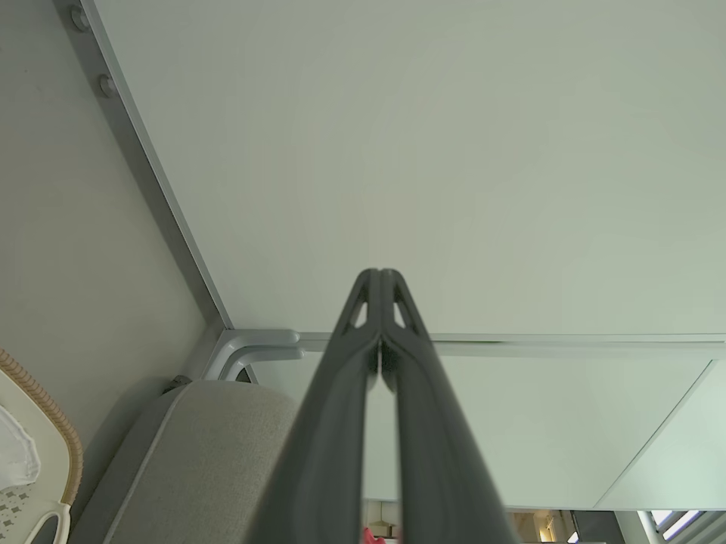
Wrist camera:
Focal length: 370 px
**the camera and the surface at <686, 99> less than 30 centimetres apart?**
No.

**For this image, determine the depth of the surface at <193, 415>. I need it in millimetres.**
606 millimetres.

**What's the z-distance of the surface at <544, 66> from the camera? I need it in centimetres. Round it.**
47 centimetres.

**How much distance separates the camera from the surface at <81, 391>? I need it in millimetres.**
573 millimetres.

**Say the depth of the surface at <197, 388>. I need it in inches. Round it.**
26 inches.

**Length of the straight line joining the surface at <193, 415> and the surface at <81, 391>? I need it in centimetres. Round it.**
17 centimetres.

